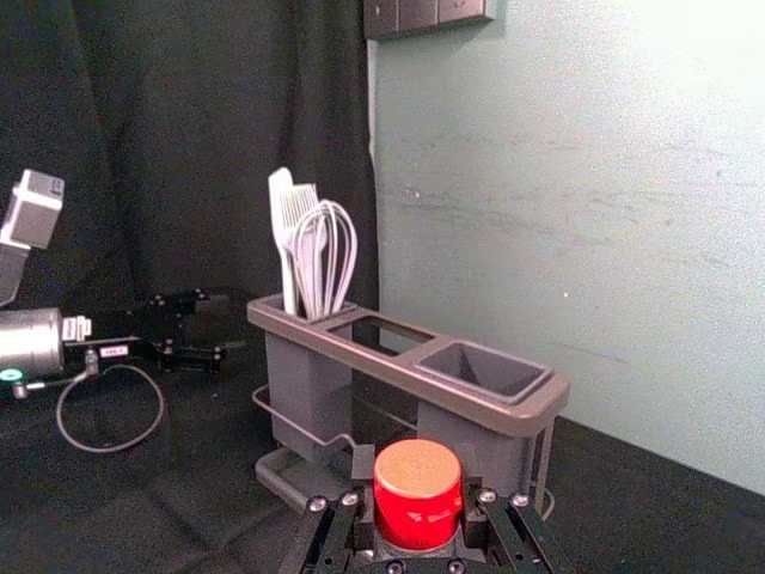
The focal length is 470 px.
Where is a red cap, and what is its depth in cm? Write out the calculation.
Position in the image: (418, 494)
Opposite edges: (373, 495), (463, 495)
Size in pixels = 463 - 373 = 90 px
Actual size ≈ 2.5 cm
Depth = focal length · actual size / size in pixels = 470 · 2.5 / 90 = 13.1 cm
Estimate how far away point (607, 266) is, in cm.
71.6
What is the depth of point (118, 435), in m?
0.47
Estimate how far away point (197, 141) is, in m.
0.83
